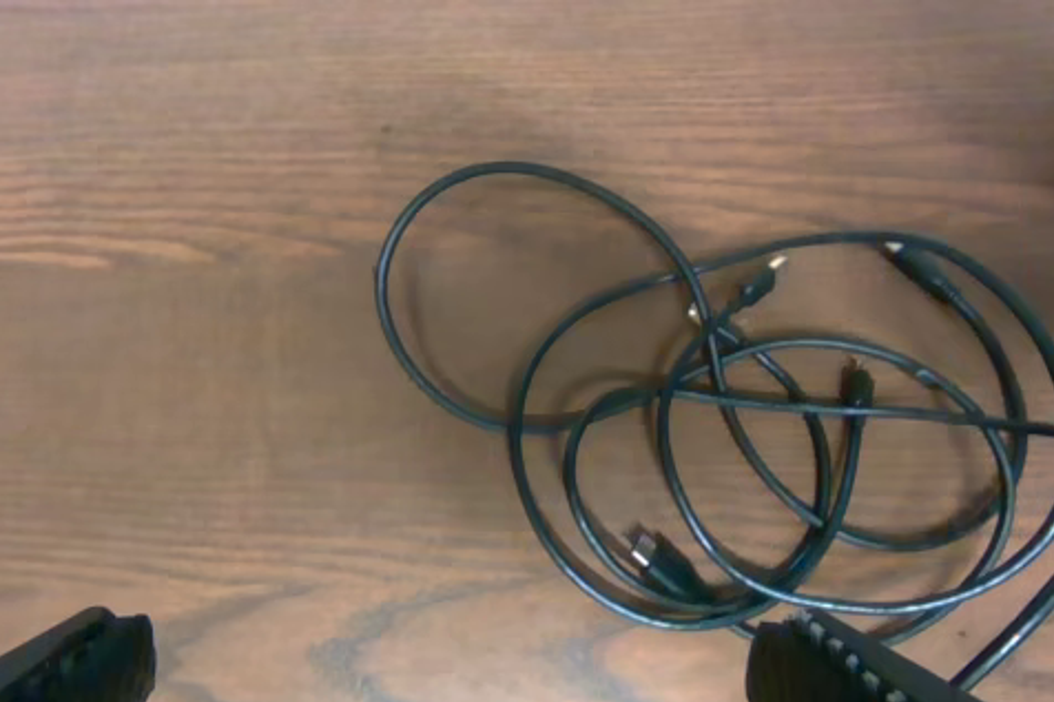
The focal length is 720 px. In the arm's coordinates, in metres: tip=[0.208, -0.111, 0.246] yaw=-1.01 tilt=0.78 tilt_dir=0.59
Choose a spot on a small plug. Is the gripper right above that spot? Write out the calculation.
Small plug: at (669, 576)
Where the gripper would land: (469, 646)
Gap right in the picture ≈ 0.096 m
Gap up in the picture ≈ 0.032 m
Picture right, in the arm's axes = (cos(yaw), sin(yaw)) = (cos(-1.01), sin(-1.01)) = (0.532, -0.847)
Picture up, in the arm's axes = (-sin(yaw), cos(yaw)) = (0.847, 0.532)
Move = gap right × picture right + gap up × picture up = 0.096 × (0.532, -0.847) + 0.032 × (0.847, 0.532) = (0.078, -0.064) m
Target = tip + move = (0.208, -0.111) + (0.078, -0.064) = (0.286, -0.175) m
Distance to move = √(0.078² + (-0.064)²) = 0.101 m
Lined up (within 0.02 m)? 0.101 ≥ 0.02, so no
